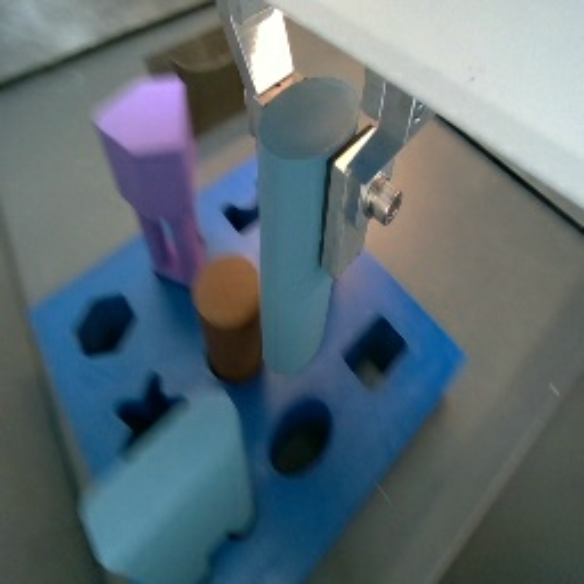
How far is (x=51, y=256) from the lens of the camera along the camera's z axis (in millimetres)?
352

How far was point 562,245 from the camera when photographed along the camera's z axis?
36.9 centimetres

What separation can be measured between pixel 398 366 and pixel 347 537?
0.313 feet

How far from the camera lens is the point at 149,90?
21.7 cm

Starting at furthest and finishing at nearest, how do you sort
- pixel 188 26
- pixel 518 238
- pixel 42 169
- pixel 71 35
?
pixel 188 26 → pixel 71 35 → pixel 42 169 → pixel 518 238

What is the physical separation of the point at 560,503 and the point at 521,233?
0.778ft

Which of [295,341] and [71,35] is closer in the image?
[295,341]

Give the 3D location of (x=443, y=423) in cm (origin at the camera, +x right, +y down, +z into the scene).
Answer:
(12.6, 7.7, 28.3)

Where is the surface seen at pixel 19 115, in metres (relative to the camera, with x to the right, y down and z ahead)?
(-0.342, -0.174, 0.456)

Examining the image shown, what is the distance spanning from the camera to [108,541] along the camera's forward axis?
10.8cm

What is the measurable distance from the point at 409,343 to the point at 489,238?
184mm

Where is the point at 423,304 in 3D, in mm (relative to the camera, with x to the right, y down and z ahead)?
(130, 7, 334)

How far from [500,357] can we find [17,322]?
1.378ft

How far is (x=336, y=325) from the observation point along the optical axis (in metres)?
0.263

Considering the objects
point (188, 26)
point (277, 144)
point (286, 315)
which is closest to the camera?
point (277, 144)

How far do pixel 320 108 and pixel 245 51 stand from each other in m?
0.028

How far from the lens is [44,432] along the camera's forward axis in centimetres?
26.0

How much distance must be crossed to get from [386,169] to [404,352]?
17.5 centimetres

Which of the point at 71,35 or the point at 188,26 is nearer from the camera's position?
the point at 71,35

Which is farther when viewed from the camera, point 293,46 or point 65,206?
point 293,46

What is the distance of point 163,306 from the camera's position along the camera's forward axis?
26.9 centimetres

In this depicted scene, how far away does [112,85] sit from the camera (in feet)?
1.604

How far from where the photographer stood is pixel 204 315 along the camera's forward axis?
205mm
